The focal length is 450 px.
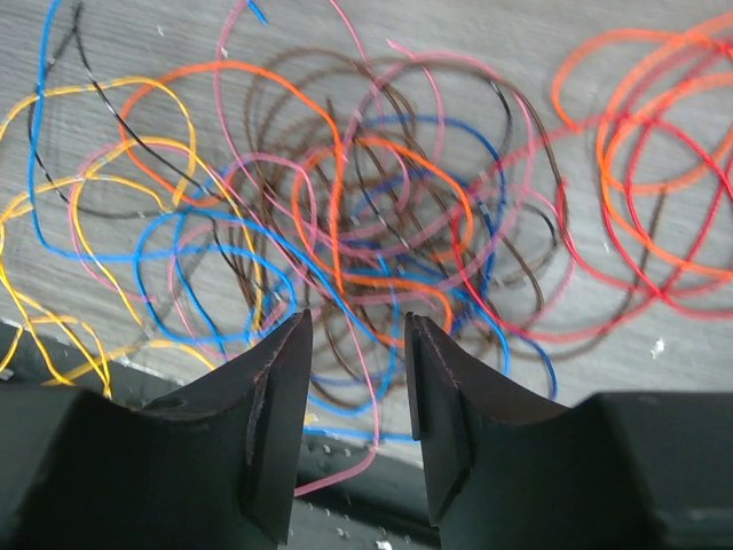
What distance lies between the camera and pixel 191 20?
216 mm

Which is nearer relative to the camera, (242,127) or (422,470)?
(242,127)

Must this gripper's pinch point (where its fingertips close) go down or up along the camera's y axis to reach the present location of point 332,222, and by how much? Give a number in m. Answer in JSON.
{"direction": "up", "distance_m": 0.041}

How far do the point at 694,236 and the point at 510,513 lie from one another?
0.20 m

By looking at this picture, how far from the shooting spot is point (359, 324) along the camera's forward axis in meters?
0.22

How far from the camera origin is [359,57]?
208mm

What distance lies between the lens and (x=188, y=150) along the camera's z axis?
0.22 meters

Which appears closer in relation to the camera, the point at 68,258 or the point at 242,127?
the point at 242,127

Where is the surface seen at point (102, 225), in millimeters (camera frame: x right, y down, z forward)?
(-141, -26, 236)

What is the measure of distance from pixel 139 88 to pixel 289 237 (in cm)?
10.7

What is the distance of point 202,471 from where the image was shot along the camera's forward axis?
2.14 inches

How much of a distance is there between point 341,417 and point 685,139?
20.6cm

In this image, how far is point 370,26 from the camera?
0.674 ft

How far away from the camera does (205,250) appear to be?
9.06 inches

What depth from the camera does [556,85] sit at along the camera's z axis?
0.651 ft

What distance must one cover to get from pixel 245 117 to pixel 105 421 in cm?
20.3

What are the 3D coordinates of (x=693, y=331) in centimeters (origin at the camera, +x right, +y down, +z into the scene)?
(15.1, 2.6, 20.5)

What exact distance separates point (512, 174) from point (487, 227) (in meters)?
0.03

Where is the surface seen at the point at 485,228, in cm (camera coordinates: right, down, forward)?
(5.4, -2.1, 20.9)

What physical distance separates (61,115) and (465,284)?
22.4 centimetres

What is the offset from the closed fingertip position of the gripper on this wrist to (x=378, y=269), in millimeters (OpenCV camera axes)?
(8, -20, 64)

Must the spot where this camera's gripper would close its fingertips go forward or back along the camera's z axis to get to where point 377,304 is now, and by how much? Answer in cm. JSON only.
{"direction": "forward", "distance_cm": 6.9}

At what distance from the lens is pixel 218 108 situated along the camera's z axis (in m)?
0.22

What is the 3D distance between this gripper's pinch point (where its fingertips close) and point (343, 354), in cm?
8.2

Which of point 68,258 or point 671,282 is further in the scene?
point 68,258
